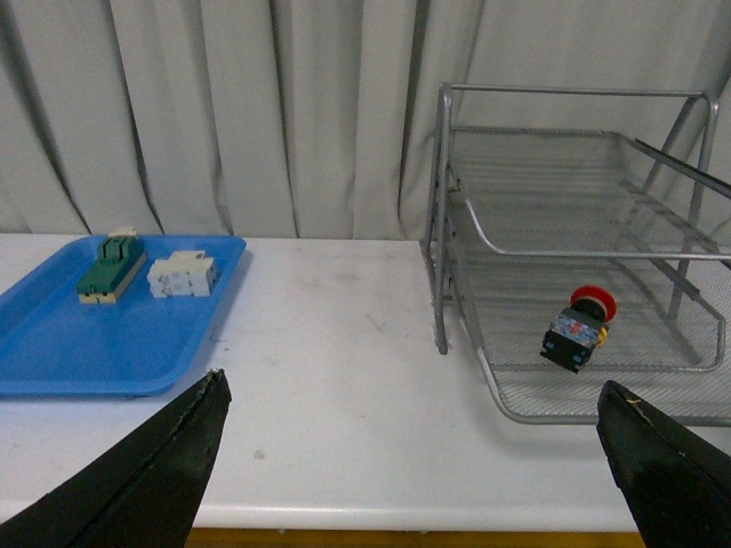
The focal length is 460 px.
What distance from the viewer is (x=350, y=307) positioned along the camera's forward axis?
1.920ft

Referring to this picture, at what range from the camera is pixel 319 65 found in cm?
58.9

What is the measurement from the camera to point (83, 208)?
712 millimetres

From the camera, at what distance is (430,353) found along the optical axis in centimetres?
51.0

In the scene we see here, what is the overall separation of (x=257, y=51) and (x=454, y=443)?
51.6 cm

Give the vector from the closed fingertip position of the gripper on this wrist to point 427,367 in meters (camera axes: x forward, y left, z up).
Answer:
(0.389, -0.058, -0.072)

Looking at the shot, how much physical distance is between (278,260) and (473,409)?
14.58 inches

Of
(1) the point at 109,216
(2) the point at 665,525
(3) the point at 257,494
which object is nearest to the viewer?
(2) the point at 665,525

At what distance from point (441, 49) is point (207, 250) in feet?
1.422

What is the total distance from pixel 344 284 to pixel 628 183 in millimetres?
427

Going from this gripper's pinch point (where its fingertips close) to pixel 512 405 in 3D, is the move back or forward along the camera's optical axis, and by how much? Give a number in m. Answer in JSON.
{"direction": "forward", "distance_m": 0.220}

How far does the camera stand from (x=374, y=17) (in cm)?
55.0

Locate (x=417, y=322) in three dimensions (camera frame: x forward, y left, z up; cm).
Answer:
(56.1, -6.4, -5.2)

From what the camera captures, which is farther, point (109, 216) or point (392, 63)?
point (109, 216)

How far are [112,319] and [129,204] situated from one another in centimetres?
23.2

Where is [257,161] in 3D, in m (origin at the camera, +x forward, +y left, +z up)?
(0.659, 0.156, 0.172)

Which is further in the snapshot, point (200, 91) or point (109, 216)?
point (109, 216)

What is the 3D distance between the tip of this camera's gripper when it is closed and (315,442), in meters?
0.331

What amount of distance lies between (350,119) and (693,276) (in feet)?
1.530

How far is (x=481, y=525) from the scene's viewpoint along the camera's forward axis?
0.347m

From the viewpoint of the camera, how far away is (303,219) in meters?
0.716

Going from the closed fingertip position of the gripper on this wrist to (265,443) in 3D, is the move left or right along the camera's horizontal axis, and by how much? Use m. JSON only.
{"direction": "left", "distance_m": 0.097}

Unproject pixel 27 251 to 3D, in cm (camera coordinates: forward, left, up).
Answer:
(69.8, 52.1, 4.4)

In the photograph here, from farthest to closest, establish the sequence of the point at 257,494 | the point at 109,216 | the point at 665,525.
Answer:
the point at 109,216 → the point at 257,494 → the point at 665,525

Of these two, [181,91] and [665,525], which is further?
[181,91]

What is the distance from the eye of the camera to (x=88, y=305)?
1.900 ft

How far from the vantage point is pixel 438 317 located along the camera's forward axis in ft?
1.731
